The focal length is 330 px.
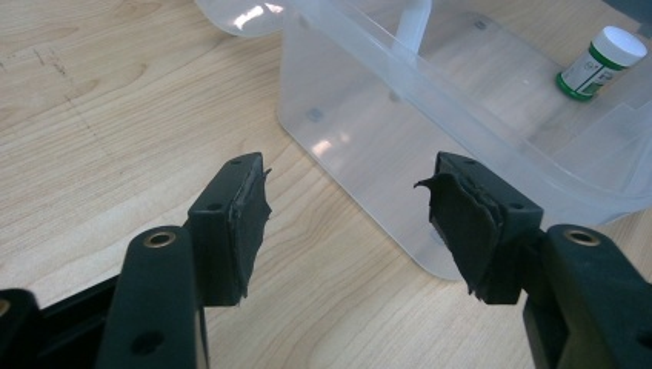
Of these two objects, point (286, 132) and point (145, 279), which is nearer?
point (145, 279)

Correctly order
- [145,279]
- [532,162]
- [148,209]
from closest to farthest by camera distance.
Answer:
[145,279] → [532,162] → [148,209]

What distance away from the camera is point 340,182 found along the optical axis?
0.211 m

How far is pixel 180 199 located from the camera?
18.9 cm

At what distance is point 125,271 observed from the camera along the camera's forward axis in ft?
0.206

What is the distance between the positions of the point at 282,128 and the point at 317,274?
0.105 meters

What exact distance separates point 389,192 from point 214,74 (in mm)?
160

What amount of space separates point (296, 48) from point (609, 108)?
1.111 feet

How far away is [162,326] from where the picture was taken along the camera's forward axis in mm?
52

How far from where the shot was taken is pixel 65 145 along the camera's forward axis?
193mm

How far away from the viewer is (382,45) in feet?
0.433

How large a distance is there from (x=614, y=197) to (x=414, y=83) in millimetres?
77

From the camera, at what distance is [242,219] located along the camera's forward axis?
0.265ft

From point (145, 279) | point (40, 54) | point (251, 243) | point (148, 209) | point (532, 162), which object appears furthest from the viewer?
point (40, 54)

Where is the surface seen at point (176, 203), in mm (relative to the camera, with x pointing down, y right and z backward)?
(11, -84, -187)

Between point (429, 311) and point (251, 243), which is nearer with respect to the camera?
point (251, 243)

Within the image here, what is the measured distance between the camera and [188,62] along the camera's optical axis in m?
0.248

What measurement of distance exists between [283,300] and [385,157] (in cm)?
9.0

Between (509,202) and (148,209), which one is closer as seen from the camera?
(509,202)

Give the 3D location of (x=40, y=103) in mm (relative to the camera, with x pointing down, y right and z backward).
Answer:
(-50, -176, -205)

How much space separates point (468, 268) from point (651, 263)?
248 mm

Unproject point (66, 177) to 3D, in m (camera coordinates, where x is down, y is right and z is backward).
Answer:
(-0.003, -0.143, -0.183)

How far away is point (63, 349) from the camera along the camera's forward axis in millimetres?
61
